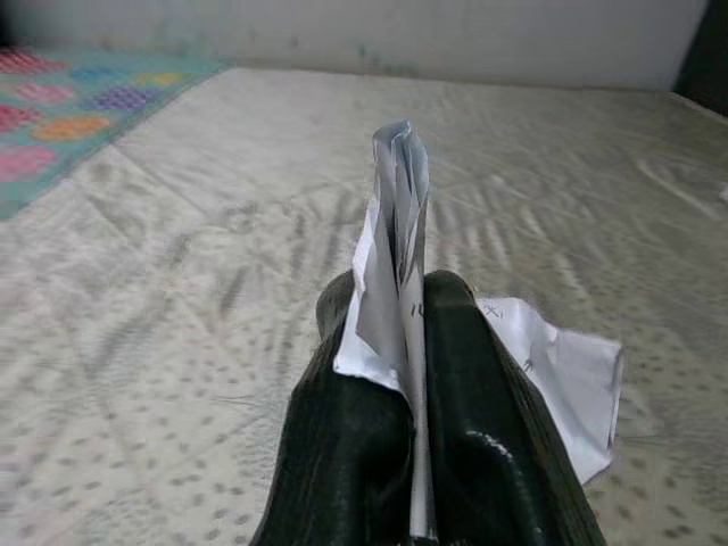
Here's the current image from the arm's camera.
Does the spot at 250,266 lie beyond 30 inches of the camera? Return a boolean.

False

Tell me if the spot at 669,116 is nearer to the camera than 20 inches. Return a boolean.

False

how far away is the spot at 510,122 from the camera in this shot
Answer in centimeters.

The depth is 94.8 centimeters.

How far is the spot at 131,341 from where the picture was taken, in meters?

That's 0.393 meters.

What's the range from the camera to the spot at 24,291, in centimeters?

44.5 centimeters or so.

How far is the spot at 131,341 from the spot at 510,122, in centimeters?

Approximately 82.9 centimeters.

